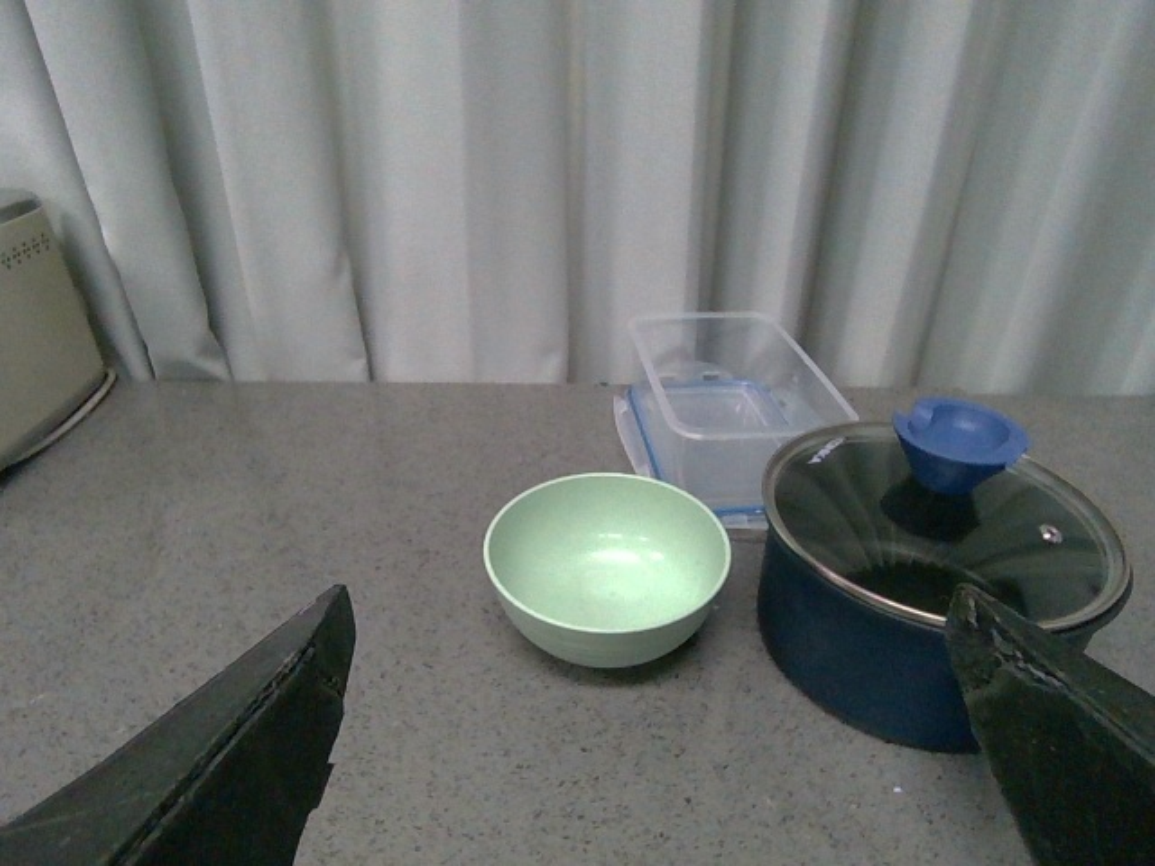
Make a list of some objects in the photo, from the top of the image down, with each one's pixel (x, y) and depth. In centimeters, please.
1. beige appliance: [53, 370], 61.7 cm
2. clear plastic container: [711, 397], 69.1 cm
3. blue plastic lid: [951, 446], 33.8 cm
4. light green bowl: [596, 569], 45.5 cm

